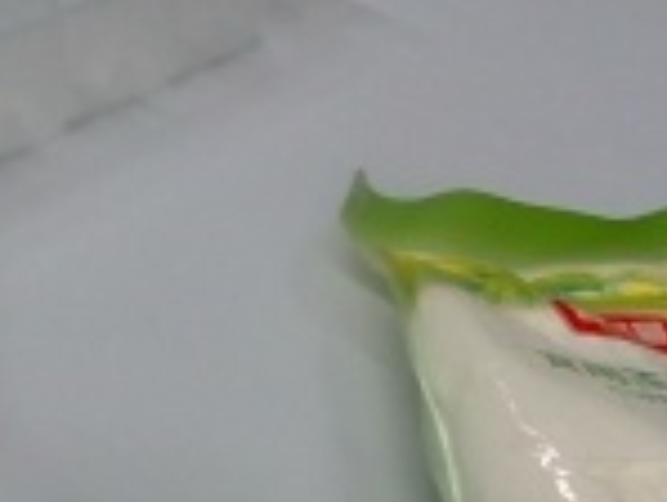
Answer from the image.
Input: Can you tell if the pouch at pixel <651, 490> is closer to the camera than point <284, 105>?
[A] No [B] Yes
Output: B
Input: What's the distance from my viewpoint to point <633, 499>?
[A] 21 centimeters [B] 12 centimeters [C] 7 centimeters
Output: A
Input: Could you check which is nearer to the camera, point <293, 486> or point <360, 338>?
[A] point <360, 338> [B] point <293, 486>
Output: B
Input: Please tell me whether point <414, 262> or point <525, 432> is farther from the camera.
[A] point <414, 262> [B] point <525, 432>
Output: A
